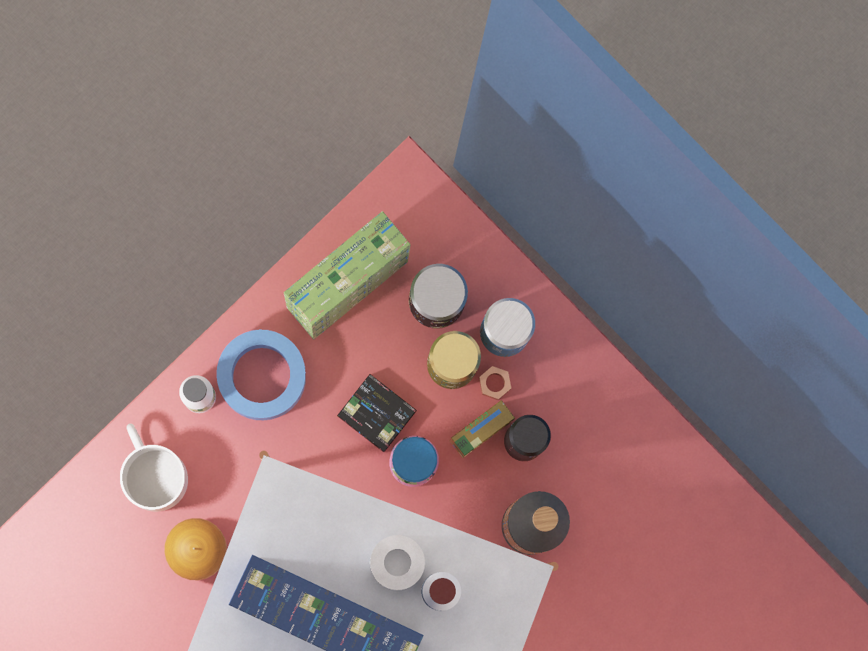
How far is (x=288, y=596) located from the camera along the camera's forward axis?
3242 mm

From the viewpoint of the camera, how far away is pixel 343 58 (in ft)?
15.702

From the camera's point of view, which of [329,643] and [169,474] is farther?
[169,474]

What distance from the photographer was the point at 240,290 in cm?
474.3

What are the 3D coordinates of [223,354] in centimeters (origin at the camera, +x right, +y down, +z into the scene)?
(-27.4, 3.7, 374.9)

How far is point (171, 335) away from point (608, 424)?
114.6 cm

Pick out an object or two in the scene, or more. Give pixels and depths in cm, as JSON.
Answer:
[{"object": "box", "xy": [316, 613], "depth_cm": 324.1}]

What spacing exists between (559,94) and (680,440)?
51.9 cm

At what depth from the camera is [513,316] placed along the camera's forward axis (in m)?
3.691

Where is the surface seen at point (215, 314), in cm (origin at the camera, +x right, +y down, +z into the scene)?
(-36.0, -1.8, 473.8)

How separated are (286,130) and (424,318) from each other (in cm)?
112.1

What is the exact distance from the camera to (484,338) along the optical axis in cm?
373.7

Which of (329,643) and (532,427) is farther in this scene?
(532,427)

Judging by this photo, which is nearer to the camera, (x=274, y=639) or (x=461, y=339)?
(x=274, y=639)

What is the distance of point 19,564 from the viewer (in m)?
3.763

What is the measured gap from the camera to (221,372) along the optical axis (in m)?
3.747

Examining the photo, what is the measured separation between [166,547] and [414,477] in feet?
1.099

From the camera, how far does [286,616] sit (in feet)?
10.630
